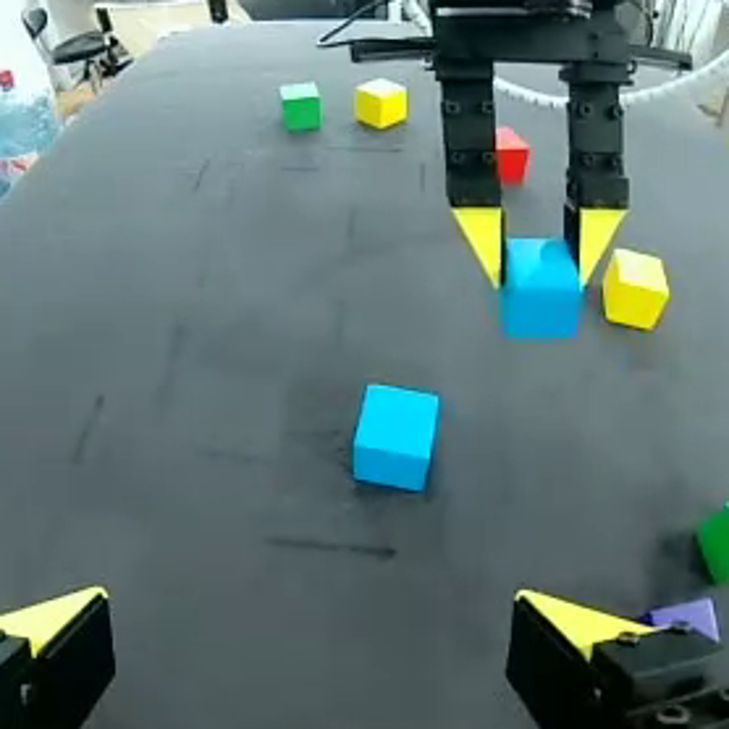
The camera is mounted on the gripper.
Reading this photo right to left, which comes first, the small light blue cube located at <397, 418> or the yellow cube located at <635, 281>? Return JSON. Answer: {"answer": "the yellow cube"}
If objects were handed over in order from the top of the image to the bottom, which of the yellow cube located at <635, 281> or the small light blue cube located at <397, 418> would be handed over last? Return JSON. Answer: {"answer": "the small light blue cube"}
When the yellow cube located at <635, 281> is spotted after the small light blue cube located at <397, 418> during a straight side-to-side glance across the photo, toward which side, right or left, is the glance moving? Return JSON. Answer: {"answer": "right"}
